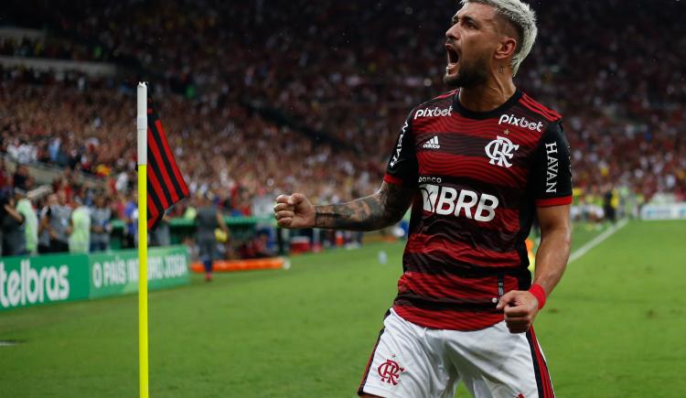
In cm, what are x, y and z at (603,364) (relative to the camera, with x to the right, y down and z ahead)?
(263, 167, 974)

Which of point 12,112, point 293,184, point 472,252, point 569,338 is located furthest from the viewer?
point 293,184

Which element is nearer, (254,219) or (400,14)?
(254,219)

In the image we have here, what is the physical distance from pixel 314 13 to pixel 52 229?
33187mm

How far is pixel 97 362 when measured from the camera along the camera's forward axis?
10.4 metres

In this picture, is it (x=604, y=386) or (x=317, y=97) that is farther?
(x=317, y=97)

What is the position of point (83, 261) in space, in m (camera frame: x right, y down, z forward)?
(-4.56, 1.09, 16.97)

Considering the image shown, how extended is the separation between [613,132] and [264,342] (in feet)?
167

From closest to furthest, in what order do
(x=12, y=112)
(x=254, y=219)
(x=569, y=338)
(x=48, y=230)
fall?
(x=569, y=338) → (x=48, y=230) → (x=12, y=112) → (x=254, y=219)

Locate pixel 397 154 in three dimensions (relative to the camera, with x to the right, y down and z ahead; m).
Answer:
(0.25, -0.21, 4.41)

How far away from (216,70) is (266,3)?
468 centimetres

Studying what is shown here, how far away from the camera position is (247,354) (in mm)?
10688

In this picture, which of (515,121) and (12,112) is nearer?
(515,121)

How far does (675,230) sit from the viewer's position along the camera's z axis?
1567 inches

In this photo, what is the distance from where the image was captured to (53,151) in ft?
85.1

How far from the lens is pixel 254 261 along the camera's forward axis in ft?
83.6

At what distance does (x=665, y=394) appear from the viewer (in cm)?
826

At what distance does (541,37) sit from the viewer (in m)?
59.0

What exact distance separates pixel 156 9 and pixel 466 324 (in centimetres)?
3511

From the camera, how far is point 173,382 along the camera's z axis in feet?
29.8

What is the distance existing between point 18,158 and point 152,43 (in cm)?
1591

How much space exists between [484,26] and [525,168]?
62cm

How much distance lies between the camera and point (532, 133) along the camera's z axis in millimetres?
4016
